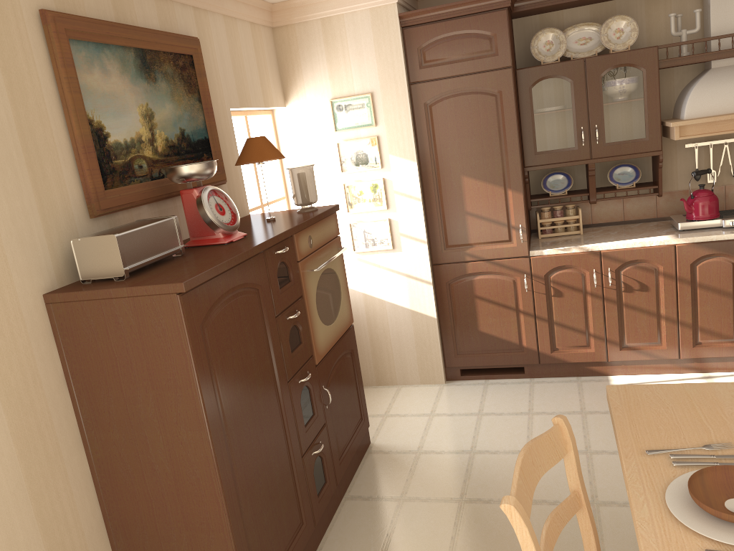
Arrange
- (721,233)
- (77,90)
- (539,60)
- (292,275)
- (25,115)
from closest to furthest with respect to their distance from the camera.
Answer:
(25,115)
(77,90)
(292,275)
(721,233)
(539,60)

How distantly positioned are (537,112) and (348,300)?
1729 millimetres

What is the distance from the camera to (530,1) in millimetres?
3764

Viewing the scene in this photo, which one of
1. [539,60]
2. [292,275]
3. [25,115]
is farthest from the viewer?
[539,60]

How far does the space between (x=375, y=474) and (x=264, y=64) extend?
2392 mm

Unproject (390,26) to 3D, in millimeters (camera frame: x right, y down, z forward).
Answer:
(136, -1447, 3704)

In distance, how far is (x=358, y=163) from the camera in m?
3.96

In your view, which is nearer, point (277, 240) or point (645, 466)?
point (645, 466)

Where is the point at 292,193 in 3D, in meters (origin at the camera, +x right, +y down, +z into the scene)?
(-0.36, -0.40, 3.12)

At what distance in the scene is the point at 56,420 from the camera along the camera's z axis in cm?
200

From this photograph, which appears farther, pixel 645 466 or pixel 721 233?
pixel 721 233

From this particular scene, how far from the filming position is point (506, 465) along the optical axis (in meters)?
3.13

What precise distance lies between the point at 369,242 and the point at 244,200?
3.26ft

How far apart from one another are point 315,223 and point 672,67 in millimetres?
2576

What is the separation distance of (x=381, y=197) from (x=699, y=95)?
1921mm

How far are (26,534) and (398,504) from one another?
161 cm

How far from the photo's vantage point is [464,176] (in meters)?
3.85

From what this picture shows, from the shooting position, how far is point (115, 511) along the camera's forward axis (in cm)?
214

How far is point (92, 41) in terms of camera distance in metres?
2.26

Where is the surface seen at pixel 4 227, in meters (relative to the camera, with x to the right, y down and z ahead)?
(-1.07, -0.14, 1.87)

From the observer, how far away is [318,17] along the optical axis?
3788 mm

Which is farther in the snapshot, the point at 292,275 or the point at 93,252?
the point at 292,275

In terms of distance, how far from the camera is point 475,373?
13.8 ft
